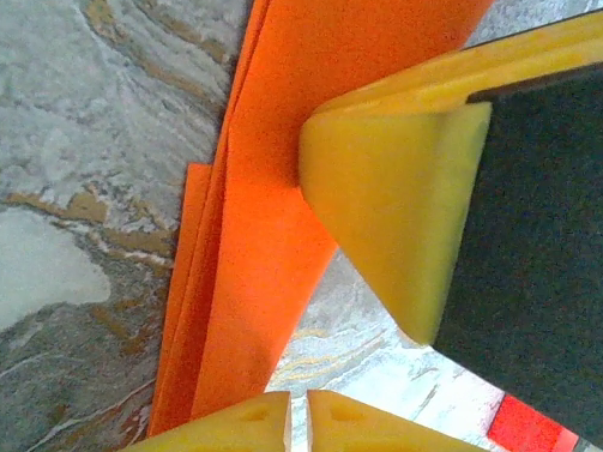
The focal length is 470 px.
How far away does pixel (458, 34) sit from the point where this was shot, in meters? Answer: about 0.110 meters
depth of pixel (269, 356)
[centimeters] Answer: about 10.0 centimeters
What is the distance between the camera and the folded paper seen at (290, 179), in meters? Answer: about 0.089 meters
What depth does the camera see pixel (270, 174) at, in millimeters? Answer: about 85 millimeters
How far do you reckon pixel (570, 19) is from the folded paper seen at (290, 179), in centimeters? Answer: about 5.5 centimeters
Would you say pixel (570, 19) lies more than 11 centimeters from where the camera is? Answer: no
